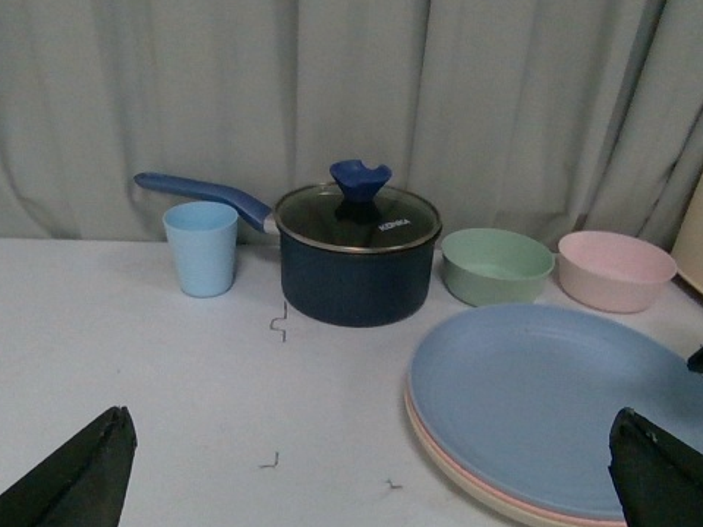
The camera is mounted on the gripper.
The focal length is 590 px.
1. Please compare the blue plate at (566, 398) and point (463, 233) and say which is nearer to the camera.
The blue plate at (566, 398)
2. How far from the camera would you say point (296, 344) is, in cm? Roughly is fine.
About 55 cm
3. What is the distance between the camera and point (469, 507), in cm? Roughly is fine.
About 39 cm
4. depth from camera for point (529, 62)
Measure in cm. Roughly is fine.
About 61 cm
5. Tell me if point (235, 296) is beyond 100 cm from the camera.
No
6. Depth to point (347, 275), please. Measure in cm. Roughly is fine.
About 54 cm
